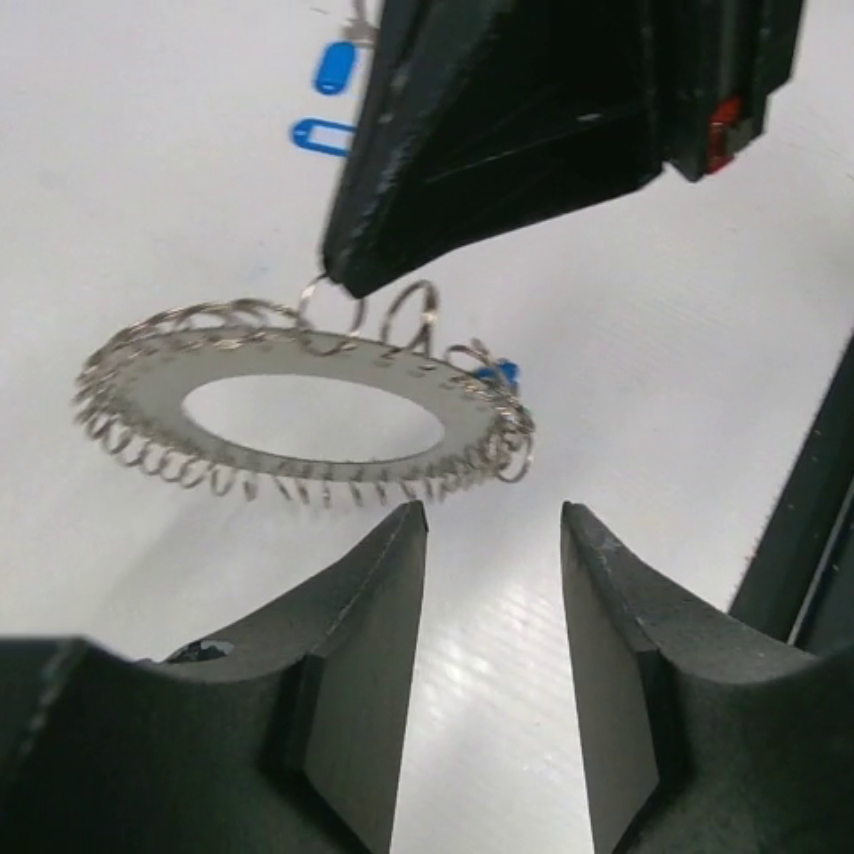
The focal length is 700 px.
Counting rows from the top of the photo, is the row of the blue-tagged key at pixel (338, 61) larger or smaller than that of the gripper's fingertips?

smaller

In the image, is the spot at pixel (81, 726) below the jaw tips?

yes

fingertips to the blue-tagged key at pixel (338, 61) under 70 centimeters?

yes

